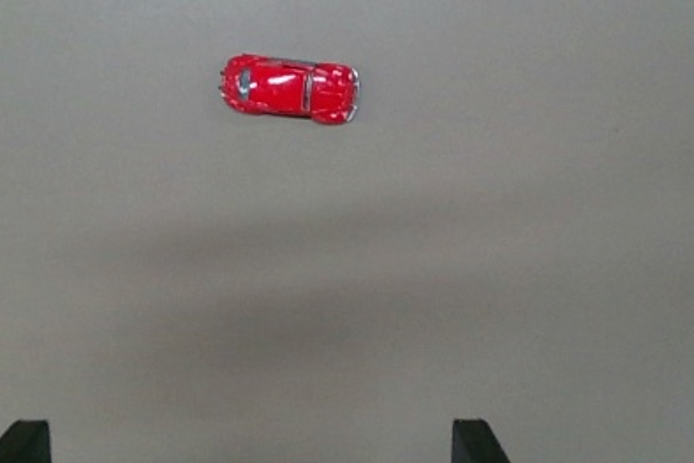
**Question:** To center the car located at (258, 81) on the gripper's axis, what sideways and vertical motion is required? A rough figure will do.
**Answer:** 2cm to the left; 10cm up

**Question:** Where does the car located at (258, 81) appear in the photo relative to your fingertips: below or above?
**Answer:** above

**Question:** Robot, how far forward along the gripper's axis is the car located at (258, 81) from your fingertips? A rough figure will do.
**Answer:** 37cm

